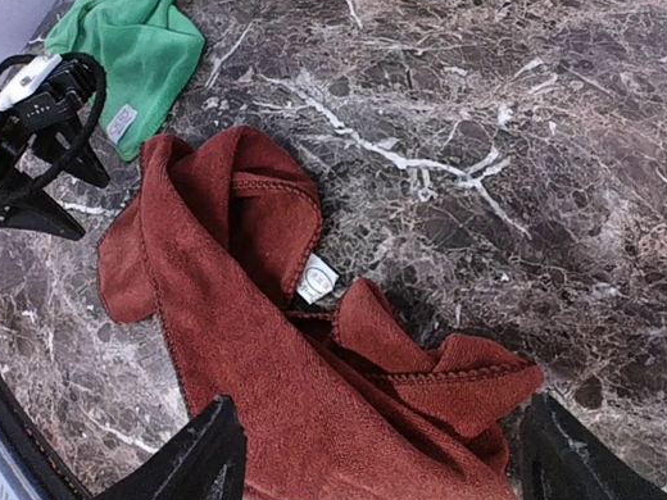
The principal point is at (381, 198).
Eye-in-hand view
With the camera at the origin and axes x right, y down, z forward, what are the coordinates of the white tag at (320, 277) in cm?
(-3.5, 4.6, 25.3)
